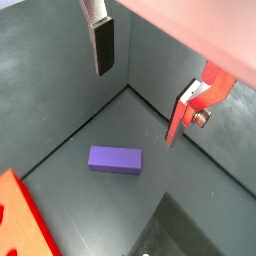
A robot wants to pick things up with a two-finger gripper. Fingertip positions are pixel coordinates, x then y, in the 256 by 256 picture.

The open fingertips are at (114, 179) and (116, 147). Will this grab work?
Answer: Yes

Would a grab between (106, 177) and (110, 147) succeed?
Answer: Yes

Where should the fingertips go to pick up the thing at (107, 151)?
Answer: [[114, 187], [116, 140]]

